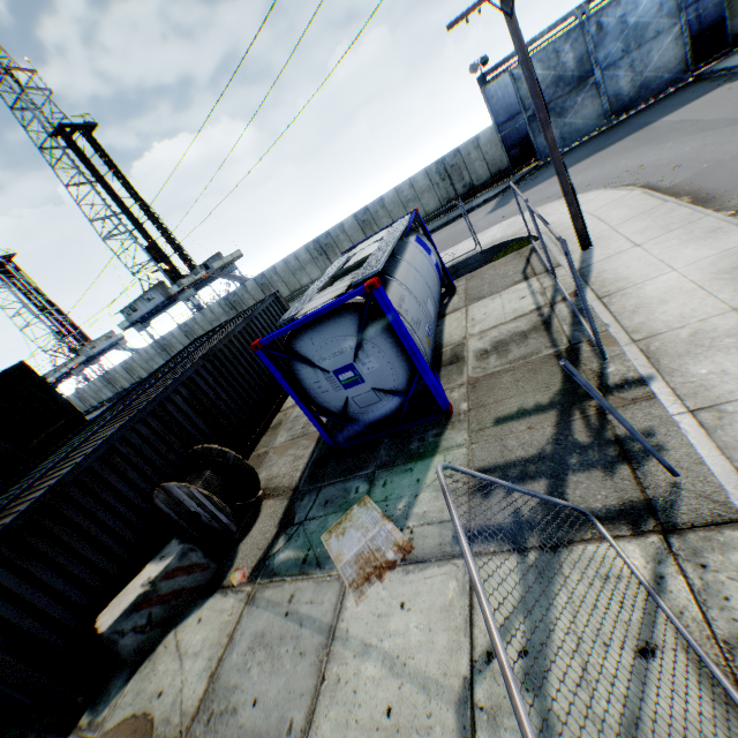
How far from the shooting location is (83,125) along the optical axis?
39.3 metres

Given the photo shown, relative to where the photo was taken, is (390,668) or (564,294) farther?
(564,294)

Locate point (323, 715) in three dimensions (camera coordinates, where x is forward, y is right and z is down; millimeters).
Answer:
(4066, -502, 3819)

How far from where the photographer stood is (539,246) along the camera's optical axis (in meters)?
11.9

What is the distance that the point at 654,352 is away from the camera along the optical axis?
575cm

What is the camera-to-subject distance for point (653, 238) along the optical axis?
8539mm

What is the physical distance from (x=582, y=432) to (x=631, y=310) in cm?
315

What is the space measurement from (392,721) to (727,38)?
106 feet

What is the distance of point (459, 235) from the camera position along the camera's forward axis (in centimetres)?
1995

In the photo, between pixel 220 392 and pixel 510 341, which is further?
pixel 220 392

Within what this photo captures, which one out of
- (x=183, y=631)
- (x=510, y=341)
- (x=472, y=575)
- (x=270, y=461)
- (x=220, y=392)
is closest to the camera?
(x=472, y=575)

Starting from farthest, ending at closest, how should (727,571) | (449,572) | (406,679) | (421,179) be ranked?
(421,179) > (449,572) > (406,679) > (727,571)

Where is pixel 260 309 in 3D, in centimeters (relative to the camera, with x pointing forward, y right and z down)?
(1345, -397, -216)

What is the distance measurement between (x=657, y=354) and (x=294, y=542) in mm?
6744

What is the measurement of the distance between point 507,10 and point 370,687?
12013 mm

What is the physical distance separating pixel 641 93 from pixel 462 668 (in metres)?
29.8

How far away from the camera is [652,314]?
21.2 ft

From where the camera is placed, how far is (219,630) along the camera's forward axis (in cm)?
589

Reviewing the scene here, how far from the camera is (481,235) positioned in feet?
55.0

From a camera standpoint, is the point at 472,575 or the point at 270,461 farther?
the point at 270,461

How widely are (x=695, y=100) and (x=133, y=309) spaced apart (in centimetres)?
4958

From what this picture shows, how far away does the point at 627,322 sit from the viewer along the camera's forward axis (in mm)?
6645

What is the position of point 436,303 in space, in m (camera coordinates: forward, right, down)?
(9.76, 1.78, -1.72)
